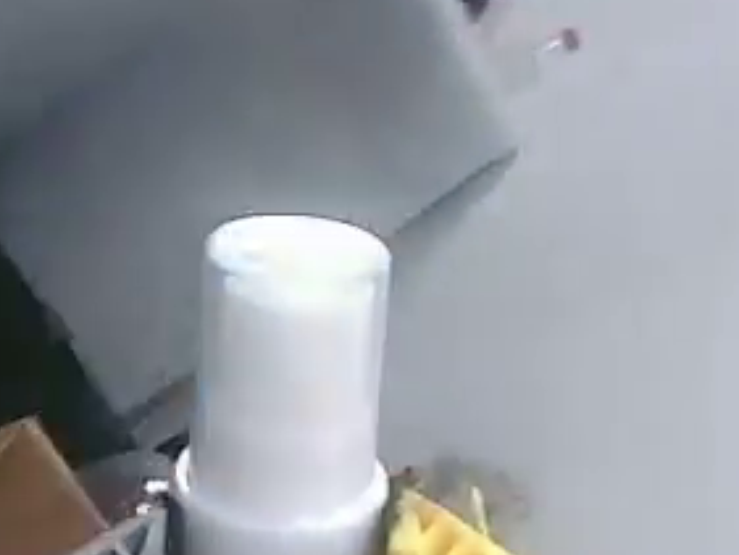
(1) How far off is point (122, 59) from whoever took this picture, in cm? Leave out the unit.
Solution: 58.4
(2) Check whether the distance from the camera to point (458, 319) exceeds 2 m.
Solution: no
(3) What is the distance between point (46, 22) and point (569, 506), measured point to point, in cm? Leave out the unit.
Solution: 93.0
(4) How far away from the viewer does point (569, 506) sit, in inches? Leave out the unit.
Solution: 52.4
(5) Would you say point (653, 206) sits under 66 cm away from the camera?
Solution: no
